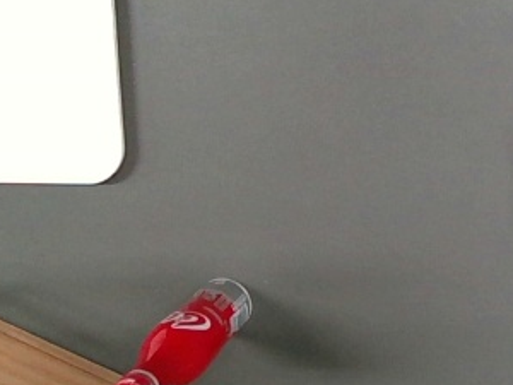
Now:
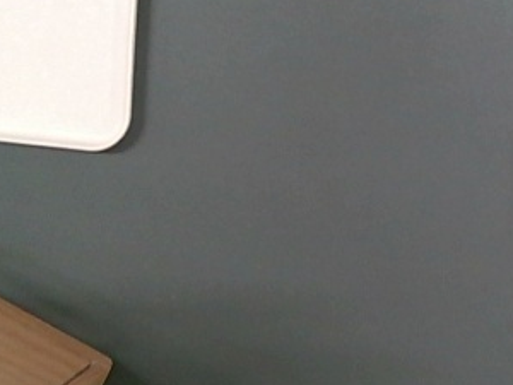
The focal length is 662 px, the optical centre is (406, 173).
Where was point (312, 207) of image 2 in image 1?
[310, 219]
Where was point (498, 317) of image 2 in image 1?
[509, 313]
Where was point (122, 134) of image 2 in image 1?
[118, 165]
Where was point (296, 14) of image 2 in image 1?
[273, 28]
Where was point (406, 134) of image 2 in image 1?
[396, 137]
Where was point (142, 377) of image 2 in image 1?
out of view
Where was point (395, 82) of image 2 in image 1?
[380, 86]
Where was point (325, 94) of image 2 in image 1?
[311, 106]
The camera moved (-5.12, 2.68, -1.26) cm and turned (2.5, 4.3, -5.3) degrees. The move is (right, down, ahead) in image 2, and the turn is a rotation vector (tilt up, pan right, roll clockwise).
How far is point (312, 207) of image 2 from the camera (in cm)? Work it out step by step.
In image 1: (310, 219)
Lens distortion: small
Without the rotation = (310, 219) rotated by (-2.5, -4.3, 5.3) degrees = (253, 237)
Shift in x = 253 − 312 = -59 px
Pixels from centre = 253 − 406 = -153 px
Depth = (focal length × move right − pixels from centre × move ahead) ÷ shift = (662 × (-5.12) − (-153) × (-1.26)) ÷ (-59) = (-3389.44 − 192.78) ÷ (-59) = -3582.22 ÷ (-59) = 60.7 cm
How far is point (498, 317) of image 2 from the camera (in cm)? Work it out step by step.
In image 1: (509, 313)
Lens distortion: small
Without the rotation = (509, 313) rotated by (-2.5, -4.3, 5.3) degrees = (445, 349)
Shift in x = 445 − 498 = -53 px
Pixels from centre = 445 − 406 = 39 px
Depth = (focal length × move right − pixels from centre × move ahead) ÷ shift = (662 × (-5.12) − 39 × (-1.26)) ÷ (-53) = (-3389.44 − (-49.14)) ÷ (-53) = -3340.3 ÷ (-53) = 63.0 cm
